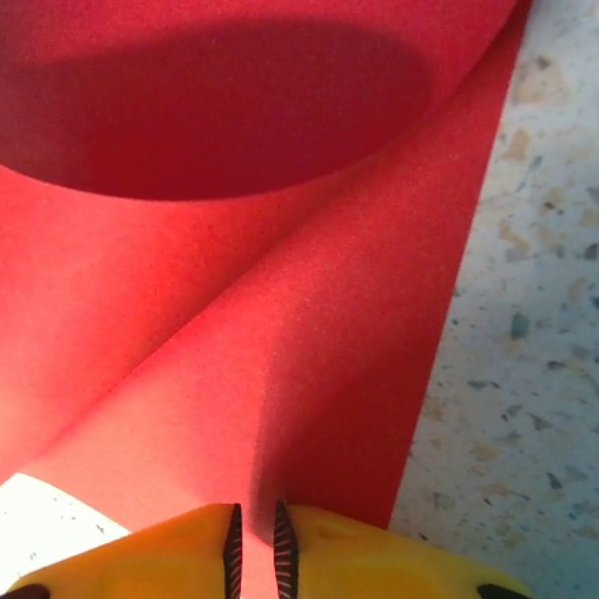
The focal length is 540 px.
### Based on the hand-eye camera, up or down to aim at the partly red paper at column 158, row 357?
up

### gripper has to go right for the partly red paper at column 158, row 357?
No.

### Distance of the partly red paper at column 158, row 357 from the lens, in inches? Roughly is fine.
4

